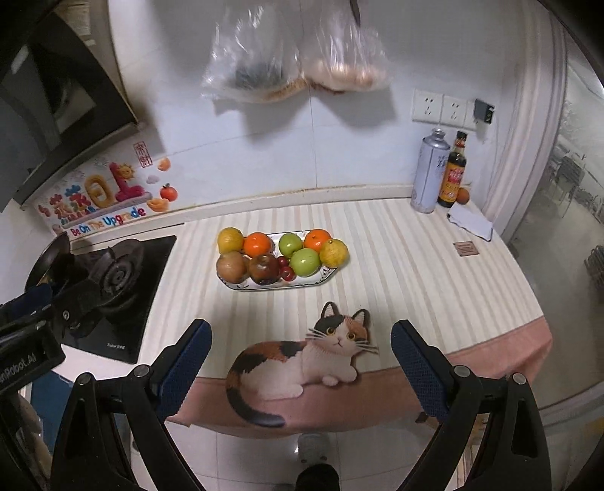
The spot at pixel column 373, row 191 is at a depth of 649 mm.
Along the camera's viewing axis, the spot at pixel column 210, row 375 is 371 mm out.
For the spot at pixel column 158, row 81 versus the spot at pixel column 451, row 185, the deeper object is the spot at pixel column 451, row 185.
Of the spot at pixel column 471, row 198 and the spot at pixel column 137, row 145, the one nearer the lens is the spot at pixel column 137, row 145.
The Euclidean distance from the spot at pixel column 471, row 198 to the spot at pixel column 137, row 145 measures 1092 mm.
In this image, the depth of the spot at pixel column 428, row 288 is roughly 450 mm.
